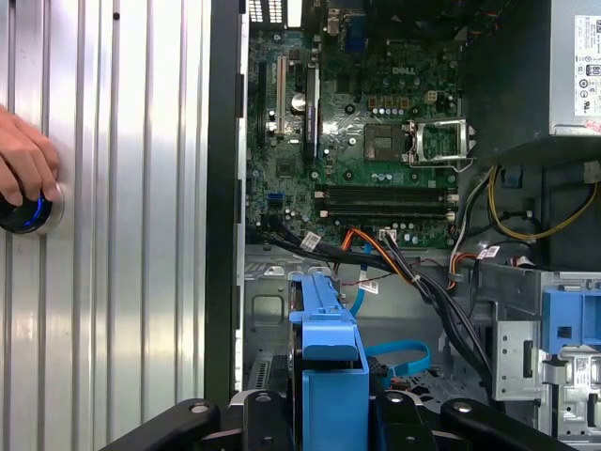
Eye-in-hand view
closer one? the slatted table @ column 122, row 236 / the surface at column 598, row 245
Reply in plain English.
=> The closer one is the surface at column 598, row 245.
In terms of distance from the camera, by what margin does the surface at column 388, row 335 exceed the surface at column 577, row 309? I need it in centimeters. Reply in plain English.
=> Roughly 16.9 cm farther from the camera.
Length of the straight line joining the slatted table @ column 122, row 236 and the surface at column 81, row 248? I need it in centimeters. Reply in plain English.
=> About 5.0 cm apart.
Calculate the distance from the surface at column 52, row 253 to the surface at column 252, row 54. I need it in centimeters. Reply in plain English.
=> approx 32.6 cm
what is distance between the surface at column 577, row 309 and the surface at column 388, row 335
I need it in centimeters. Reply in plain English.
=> Around 20.7 cm.
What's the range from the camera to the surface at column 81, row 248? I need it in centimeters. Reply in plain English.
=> About 43.4 cm from the camera.
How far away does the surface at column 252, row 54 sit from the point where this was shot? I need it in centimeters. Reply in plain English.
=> Maybe 41.9 cm.
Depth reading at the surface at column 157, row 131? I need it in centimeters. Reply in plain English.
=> Depth: 43.7 cm.
